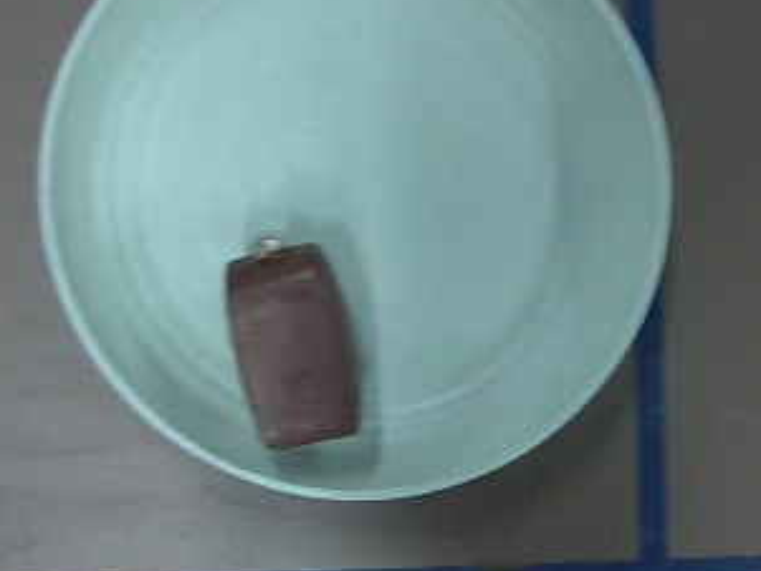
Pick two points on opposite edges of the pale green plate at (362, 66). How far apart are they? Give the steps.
Actual span ≈ 20.0 cm
Opposite edges: (41, 185), (668, 185)
Span in the image = 668 - 41 = 627 px
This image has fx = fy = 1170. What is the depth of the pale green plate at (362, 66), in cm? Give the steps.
Distance = focal length · actual span / span in the image = 1170 · 20.0 / 627 = 37.3 cm
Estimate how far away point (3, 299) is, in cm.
39.9
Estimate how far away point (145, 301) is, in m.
0.393
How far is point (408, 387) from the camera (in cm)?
40.1
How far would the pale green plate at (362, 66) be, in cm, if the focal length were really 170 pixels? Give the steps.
Distance = focal length · actual span / span in the image = 170 · 20.0 / 627 = 5.4 cm
